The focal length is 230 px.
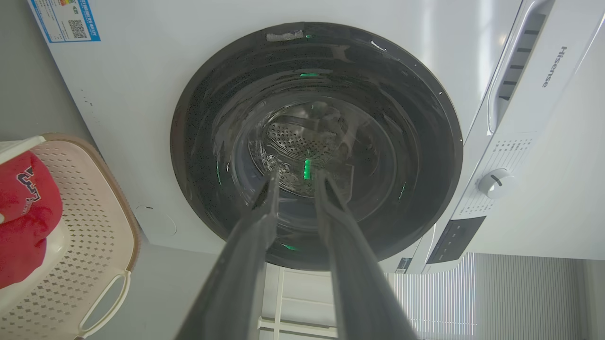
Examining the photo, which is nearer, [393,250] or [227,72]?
[227,72]

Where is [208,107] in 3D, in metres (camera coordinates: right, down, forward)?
(-0.149, -0.090, 0.370)

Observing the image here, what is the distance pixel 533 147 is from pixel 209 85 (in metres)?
0.557

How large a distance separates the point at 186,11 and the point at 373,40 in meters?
0.266

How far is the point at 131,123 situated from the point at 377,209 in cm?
51.0

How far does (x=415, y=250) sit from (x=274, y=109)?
48.3 cm

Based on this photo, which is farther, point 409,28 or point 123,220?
point 123,220

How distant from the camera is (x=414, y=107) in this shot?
12.99 inches

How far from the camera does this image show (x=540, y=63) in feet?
1.029

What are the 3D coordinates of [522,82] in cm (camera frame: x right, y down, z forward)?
(32.9, -12.2, 33.1)

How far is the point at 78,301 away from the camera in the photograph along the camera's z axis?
38.8 cm

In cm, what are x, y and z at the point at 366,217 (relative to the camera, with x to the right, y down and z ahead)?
(13.4, 11.2, 48.0)

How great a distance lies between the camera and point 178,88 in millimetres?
387

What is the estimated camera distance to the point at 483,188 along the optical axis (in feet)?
1.434

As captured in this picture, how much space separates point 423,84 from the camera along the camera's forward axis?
0.308 m

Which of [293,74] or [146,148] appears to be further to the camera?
[146,148]

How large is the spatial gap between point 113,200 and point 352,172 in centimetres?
44.9

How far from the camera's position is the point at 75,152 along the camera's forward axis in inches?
13.37

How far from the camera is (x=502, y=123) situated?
1.214 feet

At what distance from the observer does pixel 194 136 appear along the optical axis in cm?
40.0

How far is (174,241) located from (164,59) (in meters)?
0.469
